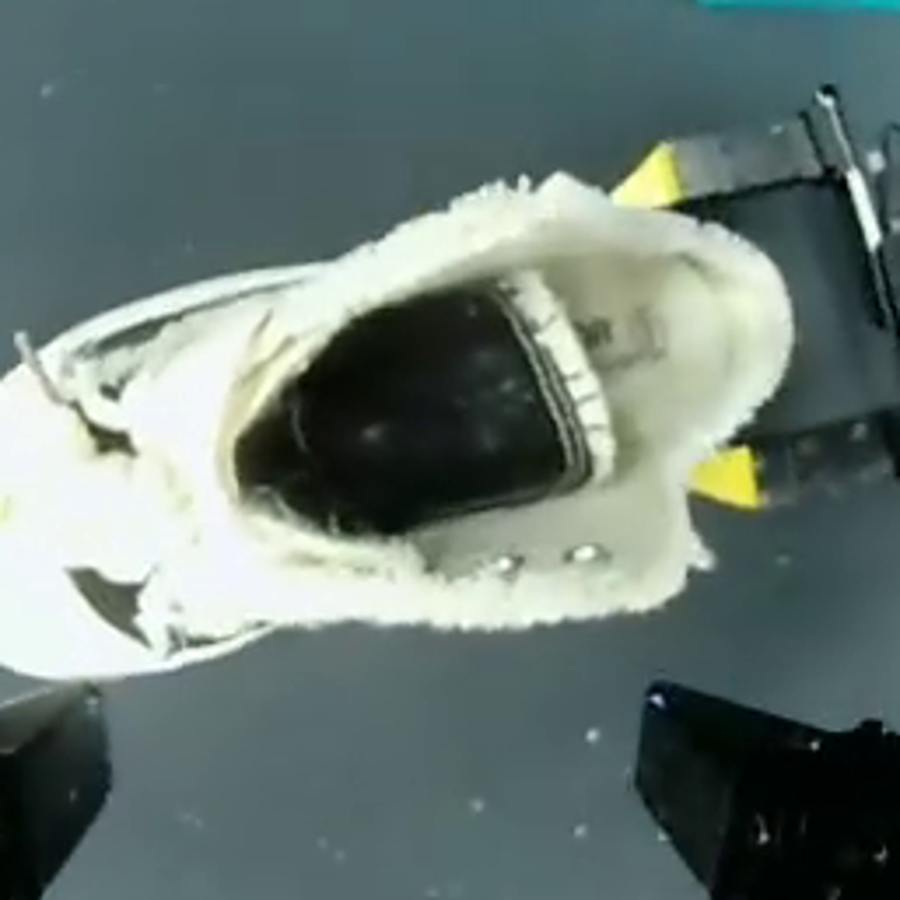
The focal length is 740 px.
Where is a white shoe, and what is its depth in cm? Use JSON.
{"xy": [446, 428], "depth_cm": 15.9}
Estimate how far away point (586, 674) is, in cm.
24.4
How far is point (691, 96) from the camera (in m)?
0.268
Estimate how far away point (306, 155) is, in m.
0.231
